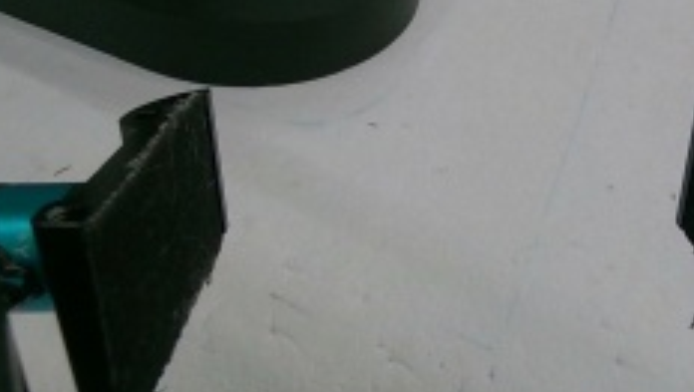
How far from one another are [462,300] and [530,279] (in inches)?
0.93

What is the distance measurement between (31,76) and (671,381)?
0.24m

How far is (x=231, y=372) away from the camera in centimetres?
17.6

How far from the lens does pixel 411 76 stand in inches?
10.14

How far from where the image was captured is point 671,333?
0.610ft

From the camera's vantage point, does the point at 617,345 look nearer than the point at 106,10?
Yes

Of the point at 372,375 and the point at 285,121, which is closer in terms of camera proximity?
the point at 372,375

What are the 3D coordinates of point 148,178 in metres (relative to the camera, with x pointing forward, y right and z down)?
(0.087, -0.026, -0.002)

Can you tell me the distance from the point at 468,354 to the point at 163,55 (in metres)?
0.15

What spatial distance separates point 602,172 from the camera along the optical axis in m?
0.23

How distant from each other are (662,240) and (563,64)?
3.65 inches

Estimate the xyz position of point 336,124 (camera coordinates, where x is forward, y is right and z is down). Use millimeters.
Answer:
(238, -3, -26)

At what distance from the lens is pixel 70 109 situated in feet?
0.78

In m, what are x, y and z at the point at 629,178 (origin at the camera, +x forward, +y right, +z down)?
(0.225, 0.102, -0.006)

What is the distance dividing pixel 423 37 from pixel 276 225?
0.12m

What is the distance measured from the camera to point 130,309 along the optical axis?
8.2 centimetres

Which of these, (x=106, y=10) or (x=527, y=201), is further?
(x=106, y=10)

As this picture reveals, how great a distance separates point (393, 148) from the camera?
0.757 ft

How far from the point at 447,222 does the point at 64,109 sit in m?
0.14

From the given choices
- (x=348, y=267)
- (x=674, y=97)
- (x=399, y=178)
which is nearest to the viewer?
(x=348, y=267)

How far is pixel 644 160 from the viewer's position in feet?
0.76

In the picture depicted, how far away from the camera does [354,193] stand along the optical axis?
0.22 metres

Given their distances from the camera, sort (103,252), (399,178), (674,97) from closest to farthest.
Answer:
(103,252)
(399,178)
(674,97)
